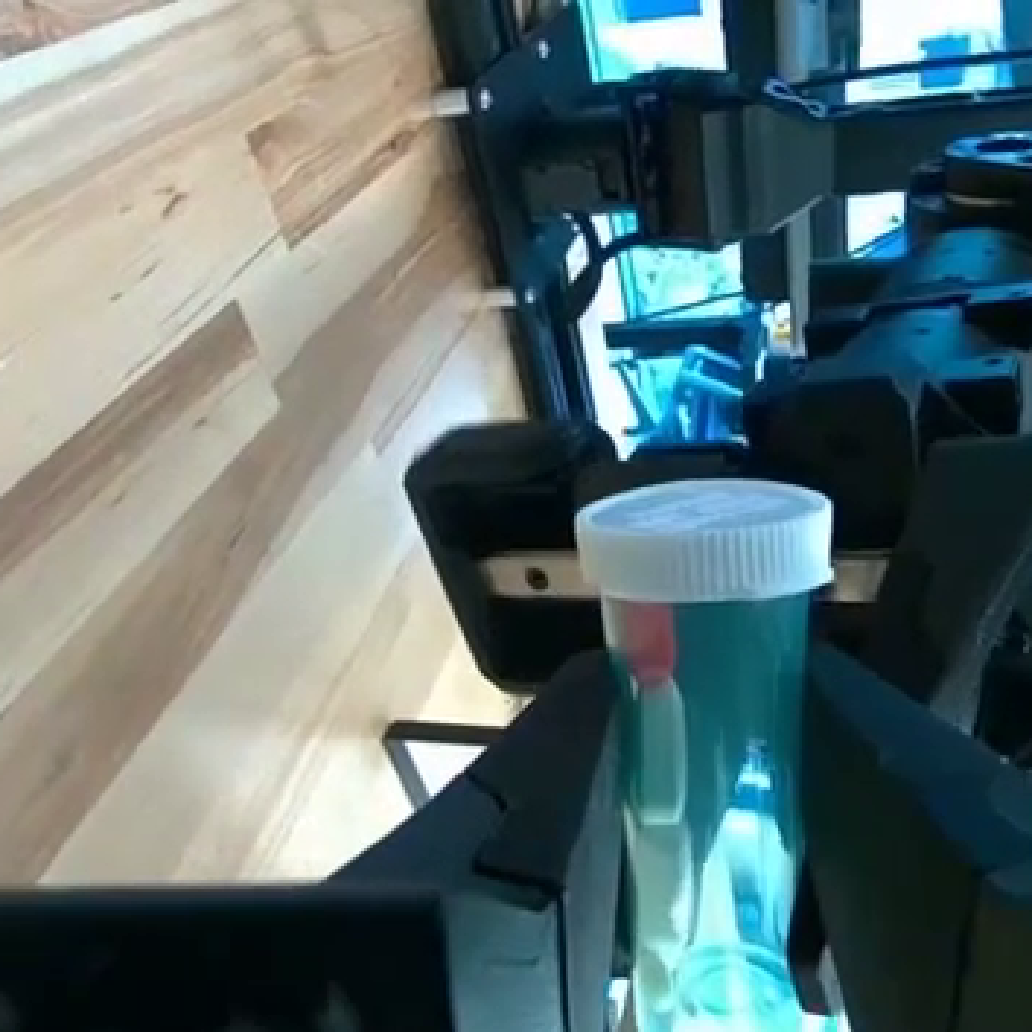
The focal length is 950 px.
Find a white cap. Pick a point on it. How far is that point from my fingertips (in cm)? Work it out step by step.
Where the fingertips would meet: pixel (714, 684), depth ~ 10.9 cm
White cap: pixel (715, 537), depth ~ 8.8 cm
Ahead = object depth - fingertip depth = 8.8 - 10.9 = -2.1 cm
Right of the fingertips ~ -0.2 cm
Down from the fingertips ~ -1.7 cm
Total distance = sqrt(ahead**2 + right**2 + down**2) = sqrt((-2.1)**2 + (-0.2)**2 + (-1.7)**2) = 2.7 cm
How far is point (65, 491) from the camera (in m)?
0.26
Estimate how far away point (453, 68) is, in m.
0.47
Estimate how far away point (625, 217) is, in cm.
52.9
